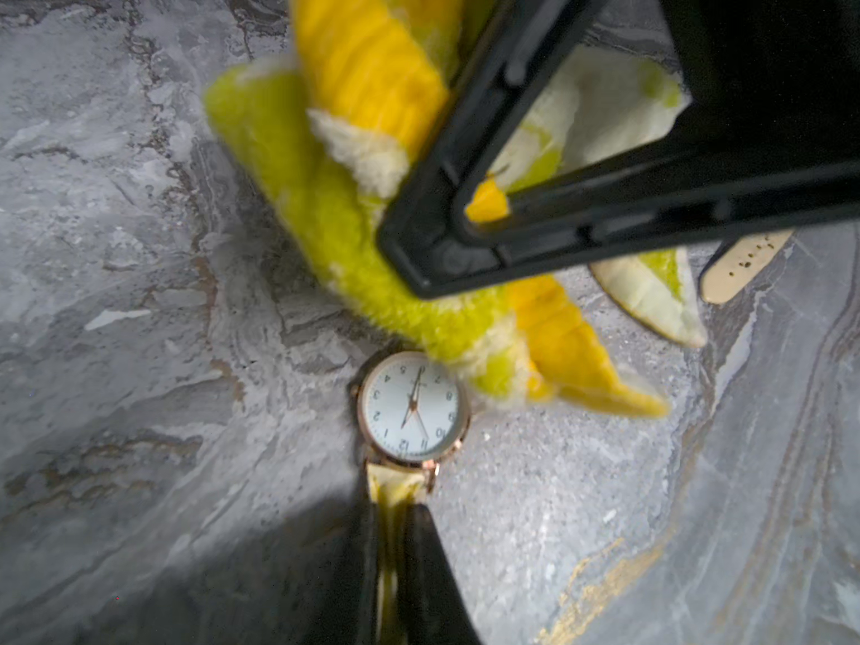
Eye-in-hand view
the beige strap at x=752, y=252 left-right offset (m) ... right by 0.15
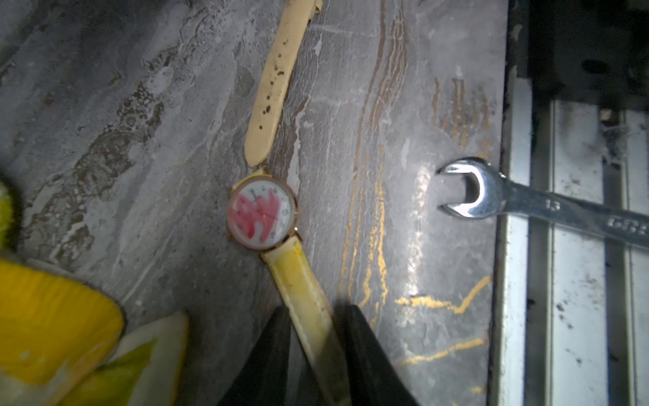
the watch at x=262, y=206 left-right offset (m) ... left by 0.03
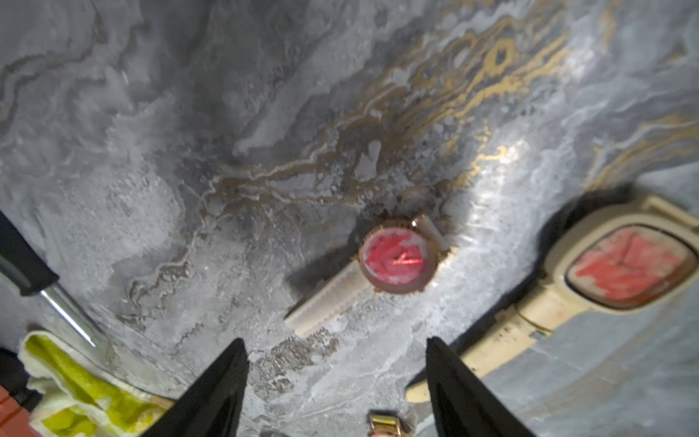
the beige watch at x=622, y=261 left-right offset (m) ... right by 0.09
